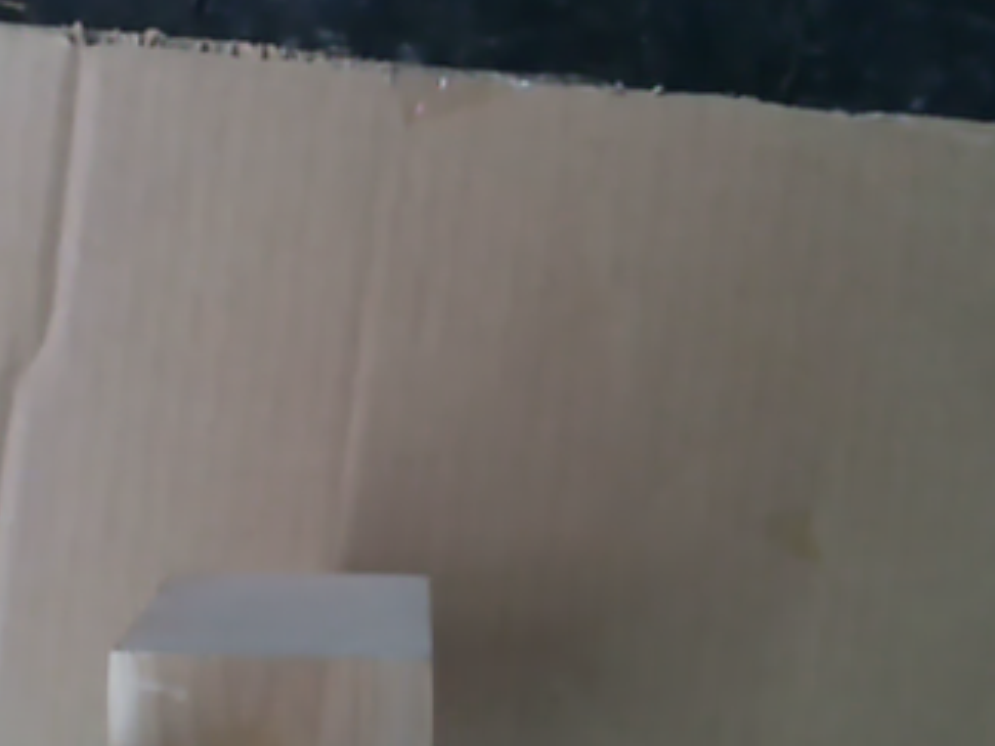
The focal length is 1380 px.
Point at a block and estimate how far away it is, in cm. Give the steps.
Pixel: (268, 667)
Edges: (108, 707), (430, 698)
Size in pixels = sqrt((430 - 108)^2 + (707 - 698)^2) = 322 px
Real size: about 4.2 cm
Distance = focal length * real size / size in pixels = 1380 * 4.2 / 322 = 18.0 cm
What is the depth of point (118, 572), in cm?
35.0
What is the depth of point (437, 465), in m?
0.347
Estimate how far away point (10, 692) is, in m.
0.352
